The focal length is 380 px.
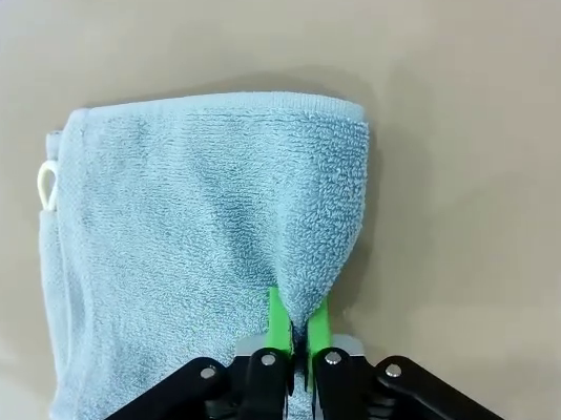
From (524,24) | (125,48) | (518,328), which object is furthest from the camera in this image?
(125,48)

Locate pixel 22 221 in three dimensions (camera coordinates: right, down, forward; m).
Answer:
(-0.175, 0.007, 0.218)

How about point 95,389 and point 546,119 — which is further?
point 95,389

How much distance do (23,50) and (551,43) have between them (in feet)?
0.94

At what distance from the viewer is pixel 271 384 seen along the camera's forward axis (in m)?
0.09

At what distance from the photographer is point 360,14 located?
0.434 feet

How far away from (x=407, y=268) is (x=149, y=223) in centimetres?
11.1

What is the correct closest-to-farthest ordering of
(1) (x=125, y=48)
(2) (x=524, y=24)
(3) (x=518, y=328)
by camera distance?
(2) (x=524, y=24) < (3) (x=518, y=328) < (1) (x=125, y=48)

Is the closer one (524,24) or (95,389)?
(524,24)

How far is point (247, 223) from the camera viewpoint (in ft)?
0.49

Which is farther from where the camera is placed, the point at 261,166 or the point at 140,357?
the point at 140,357

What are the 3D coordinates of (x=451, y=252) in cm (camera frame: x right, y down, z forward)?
(6.7, 1.7, 14.0)

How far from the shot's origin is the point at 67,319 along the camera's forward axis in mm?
191

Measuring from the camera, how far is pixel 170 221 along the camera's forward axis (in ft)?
0.52

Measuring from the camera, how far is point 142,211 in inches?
6.41

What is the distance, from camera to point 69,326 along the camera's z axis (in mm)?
186

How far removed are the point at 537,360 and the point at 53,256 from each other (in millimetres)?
255

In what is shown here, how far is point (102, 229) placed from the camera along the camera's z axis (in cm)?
17.1

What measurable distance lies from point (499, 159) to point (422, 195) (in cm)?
3.4

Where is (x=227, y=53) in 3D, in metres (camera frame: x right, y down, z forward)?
(-0.023, -0.067, 0.152)

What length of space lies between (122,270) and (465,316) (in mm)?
156

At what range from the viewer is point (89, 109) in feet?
0.57

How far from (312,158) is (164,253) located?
3.09 inches
